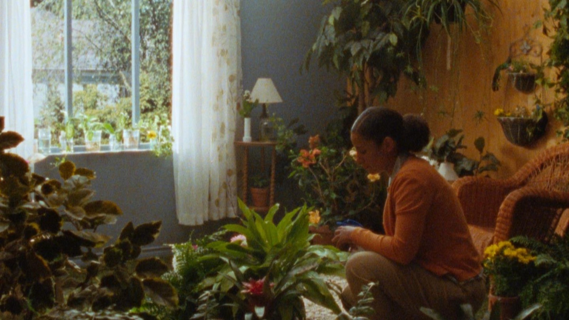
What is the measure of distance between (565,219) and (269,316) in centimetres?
196

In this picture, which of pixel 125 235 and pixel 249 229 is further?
pixel 249 229

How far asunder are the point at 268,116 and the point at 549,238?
8.50ft

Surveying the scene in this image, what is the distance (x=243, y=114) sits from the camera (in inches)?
198

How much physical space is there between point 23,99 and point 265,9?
2098 mm

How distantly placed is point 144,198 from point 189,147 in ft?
1.67

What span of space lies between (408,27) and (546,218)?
5.74 feet

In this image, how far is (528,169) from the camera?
12.6 feet

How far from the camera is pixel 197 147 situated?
16.3 ft

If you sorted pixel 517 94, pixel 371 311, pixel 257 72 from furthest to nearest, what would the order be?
pixel 257 72 > pixel 517 94 > pixel 371 311

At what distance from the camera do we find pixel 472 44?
4.54 m

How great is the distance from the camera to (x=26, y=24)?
13.9 ft

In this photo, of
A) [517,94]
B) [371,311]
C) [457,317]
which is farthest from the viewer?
[517,94]

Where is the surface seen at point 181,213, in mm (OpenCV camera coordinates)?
(-777, 408, 4973)

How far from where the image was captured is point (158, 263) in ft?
3.90

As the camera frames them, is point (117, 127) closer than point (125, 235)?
No

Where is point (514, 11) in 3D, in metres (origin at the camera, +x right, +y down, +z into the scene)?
(1.47, -0.95, 4.20)

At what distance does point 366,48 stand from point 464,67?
704 millimetres

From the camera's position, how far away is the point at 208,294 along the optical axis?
4.58 feet

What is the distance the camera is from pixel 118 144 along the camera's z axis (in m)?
4.77

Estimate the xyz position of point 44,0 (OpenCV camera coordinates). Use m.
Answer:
(-1.65, -1.10, 4.52)

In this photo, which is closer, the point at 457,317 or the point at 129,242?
the point at 129,242

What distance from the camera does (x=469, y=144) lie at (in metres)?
4.62
